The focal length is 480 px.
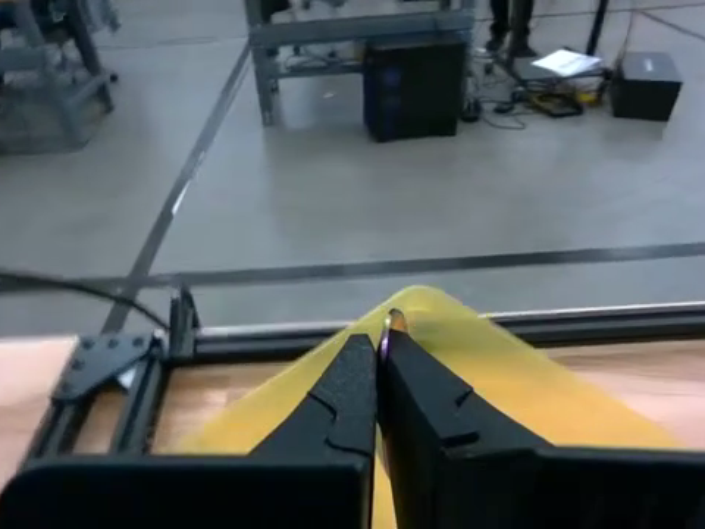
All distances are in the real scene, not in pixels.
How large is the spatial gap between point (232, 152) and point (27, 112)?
48.04 inches

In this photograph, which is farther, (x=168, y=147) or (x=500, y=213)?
(x=168, y=147)

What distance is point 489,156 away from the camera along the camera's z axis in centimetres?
241.4

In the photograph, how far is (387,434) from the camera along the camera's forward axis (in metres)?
0.086

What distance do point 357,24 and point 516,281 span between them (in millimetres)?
1635

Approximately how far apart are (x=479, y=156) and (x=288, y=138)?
1.038 m

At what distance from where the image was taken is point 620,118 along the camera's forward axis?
2.695 meters

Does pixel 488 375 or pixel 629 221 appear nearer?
pixel 488 375

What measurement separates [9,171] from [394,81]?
213.8cm

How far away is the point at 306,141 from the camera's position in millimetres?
2624

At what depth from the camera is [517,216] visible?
78.55 inches

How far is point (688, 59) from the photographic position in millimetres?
3336

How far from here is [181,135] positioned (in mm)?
2749

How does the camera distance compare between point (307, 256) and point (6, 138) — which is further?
point (6, 138)

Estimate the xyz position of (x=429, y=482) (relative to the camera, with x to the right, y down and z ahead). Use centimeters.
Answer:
(1.0, 2.9, 6.4)

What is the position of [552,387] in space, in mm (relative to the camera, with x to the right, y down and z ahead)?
(119, 73, 289)

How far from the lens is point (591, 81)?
2.882m
